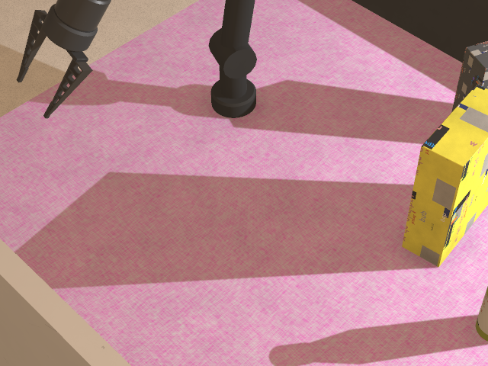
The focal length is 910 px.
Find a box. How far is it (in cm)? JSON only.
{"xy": [450, 181], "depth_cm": 127.1}
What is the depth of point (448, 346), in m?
1.313
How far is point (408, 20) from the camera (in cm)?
201.7
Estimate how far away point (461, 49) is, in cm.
194.6
